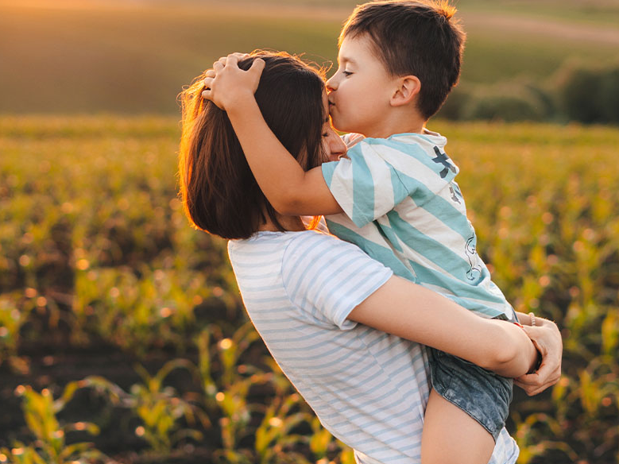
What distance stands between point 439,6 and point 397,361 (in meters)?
0.75

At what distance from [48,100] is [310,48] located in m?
18.9

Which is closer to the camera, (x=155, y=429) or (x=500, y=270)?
(x=155, y=429)

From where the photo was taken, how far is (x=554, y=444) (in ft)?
11.0

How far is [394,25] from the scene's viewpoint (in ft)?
4.49

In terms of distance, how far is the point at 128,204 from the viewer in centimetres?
679

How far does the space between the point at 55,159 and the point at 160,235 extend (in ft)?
14.2

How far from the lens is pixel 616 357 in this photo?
4.37 meters

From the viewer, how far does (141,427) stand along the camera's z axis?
343 centimetres

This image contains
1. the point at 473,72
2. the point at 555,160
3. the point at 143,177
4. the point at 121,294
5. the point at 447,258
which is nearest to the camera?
the point at 447,258

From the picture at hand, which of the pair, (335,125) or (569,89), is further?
(569,89)

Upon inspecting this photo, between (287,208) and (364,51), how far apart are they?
1.23 feet

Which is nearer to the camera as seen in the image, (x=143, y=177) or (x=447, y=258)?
(x=447, y=258)

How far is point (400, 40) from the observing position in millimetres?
1371

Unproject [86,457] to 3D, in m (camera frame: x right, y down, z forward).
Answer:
(-1.01, 1.02, 2.96)

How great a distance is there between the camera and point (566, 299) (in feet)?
17.5

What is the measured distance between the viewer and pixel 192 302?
4.39 metres

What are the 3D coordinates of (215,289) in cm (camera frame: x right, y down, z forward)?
(-67, 41, 472)

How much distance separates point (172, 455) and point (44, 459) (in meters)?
0.59

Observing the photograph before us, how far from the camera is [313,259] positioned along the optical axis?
49.3 inches

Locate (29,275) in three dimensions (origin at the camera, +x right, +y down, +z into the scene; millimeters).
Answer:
(-2204, 342, 5105)

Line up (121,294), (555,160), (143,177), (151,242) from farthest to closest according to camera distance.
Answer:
(555,160)
(143,177)
(151,242)
(121,294)

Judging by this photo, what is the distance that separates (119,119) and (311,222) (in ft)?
59.6
